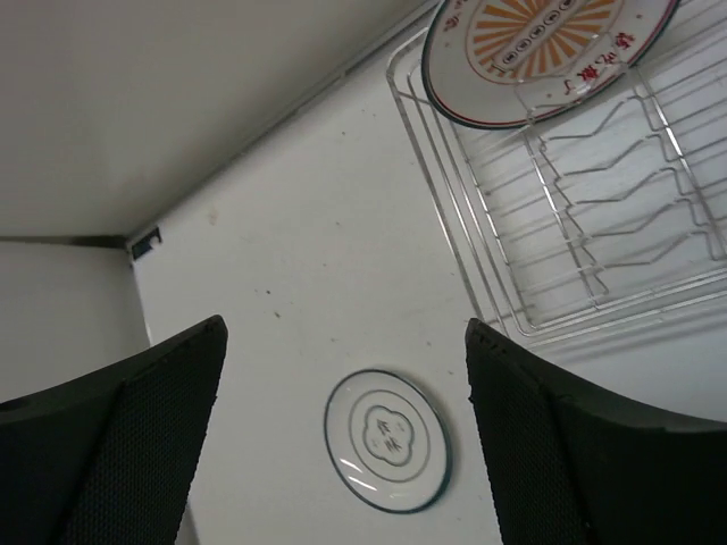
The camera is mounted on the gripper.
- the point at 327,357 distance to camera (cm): 62.9
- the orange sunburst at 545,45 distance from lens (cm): 38.4
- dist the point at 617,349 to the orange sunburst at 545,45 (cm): 28.9
